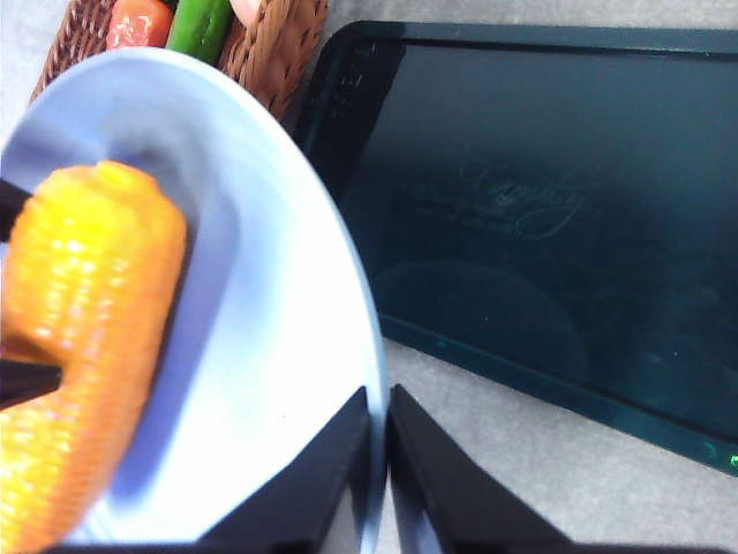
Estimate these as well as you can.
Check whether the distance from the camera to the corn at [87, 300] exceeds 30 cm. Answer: Nope.
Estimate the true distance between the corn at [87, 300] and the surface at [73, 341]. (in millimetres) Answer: About 12 mm.
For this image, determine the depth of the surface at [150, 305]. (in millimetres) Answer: About 158 mm.
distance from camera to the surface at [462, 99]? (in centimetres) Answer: About 26.0 cm.
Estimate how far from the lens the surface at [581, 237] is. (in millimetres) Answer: About 220 mm.
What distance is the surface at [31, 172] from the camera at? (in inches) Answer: About 7.1 in.
